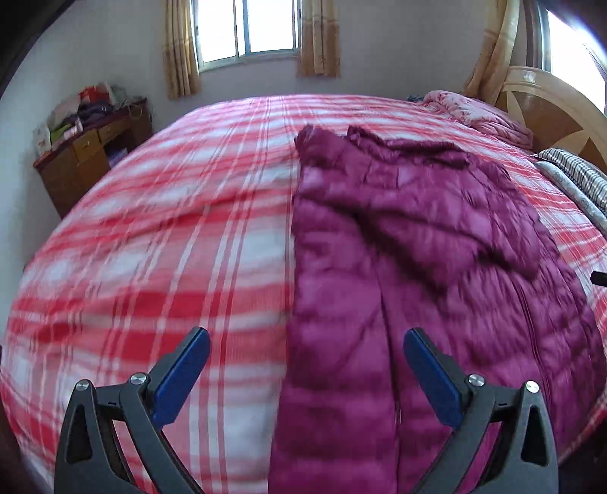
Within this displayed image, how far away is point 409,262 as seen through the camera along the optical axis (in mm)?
188

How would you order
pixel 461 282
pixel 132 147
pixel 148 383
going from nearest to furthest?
1. pixel 148 383
2. pixel 461 282
3. pixel 132 147

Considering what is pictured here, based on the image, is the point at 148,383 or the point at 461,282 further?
the point at 461,282

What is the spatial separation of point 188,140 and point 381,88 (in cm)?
200.2

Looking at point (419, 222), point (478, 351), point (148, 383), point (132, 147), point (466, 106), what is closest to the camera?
point (148, 383)

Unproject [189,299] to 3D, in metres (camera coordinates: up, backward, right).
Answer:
(-0.034, -0.188, -0.103)

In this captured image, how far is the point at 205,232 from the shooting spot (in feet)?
0.83

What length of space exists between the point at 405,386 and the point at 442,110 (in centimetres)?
137.4

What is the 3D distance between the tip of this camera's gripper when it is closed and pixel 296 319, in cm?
3.8

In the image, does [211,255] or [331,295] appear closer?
[331,295]

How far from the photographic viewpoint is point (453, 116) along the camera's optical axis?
2.703 ft

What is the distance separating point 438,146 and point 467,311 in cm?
35.8

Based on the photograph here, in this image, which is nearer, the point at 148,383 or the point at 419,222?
the point at 148,383

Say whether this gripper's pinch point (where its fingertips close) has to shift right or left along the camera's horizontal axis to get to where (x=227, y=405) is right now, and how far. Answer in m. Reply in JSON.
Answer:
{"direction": "left", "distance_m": 0.053}

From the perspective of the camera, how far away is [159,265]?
0.711 ft

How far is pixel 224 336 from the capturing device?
0.17 metres

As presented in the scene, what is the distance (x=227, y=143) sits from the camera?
19.15 inches

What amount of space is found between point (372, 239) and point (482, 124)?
1.10 meters

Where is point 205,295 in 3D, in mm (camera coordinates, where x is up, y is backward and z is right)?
(-30, -192, -88)

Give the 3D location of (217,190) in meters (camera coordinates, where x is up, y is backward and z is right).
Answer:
(0.108, -0.324, -0.133)

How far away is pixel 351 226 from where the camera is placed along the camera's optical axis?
0.717 ft

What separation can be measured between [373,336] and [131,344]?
0.20 m

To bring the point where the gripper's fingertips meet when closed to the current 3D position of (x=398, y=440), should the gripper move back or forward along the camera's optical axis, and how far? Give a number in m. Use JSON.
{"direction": "back", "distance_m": 0.022}

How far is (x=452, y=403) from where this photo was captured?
5.8 cm

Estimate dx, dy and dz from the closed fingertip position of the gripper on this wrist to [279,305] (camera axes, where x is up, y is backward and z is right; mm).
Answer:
(-1, -55, -20)

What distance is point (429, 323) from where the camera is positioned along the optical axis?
15.5 cm

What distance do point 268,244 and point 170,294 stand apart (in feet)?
0.36
